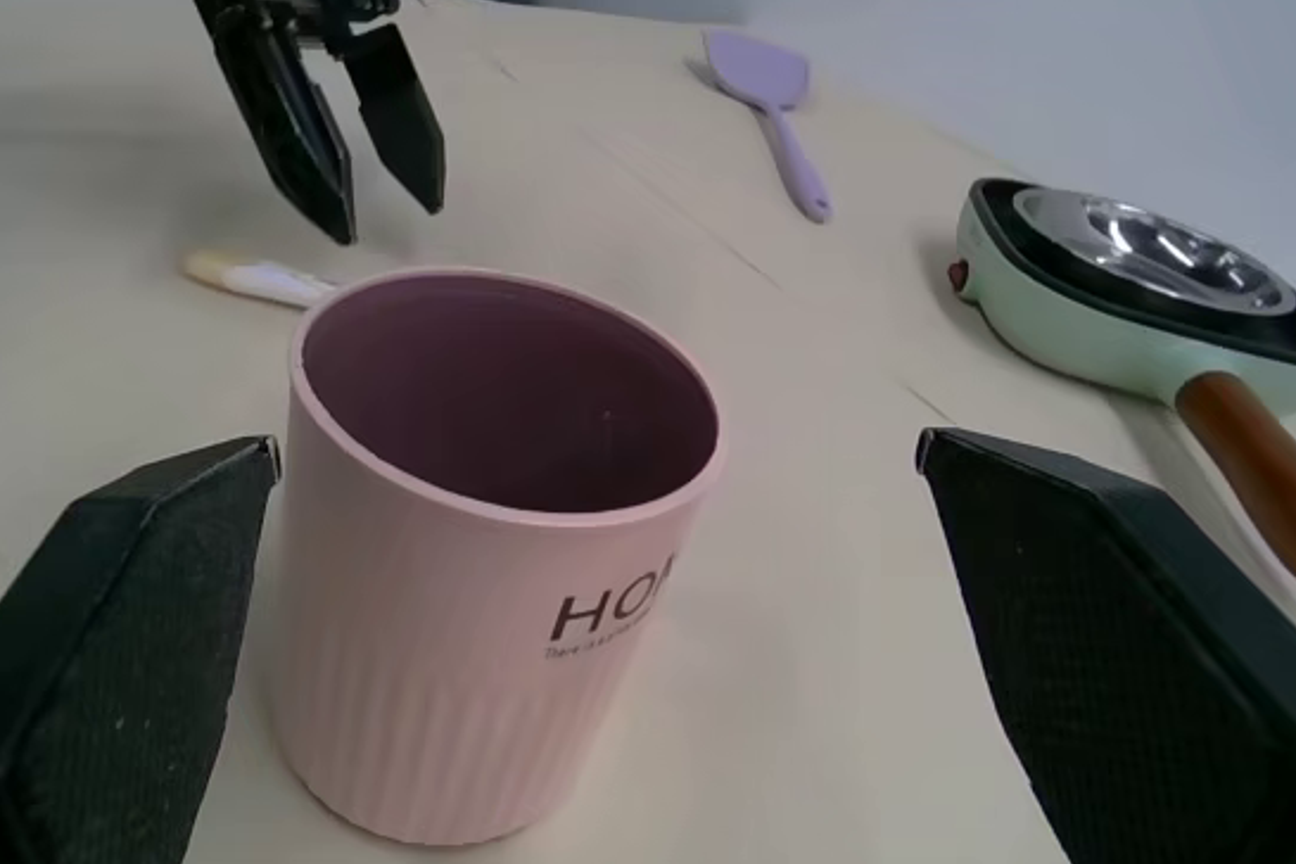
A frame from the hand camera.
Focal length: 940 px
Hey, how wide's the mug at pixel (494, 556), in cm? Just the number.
7.3

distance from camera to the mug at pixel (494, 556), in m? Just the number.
0.148

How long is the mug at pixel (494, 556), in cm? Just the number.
12.0

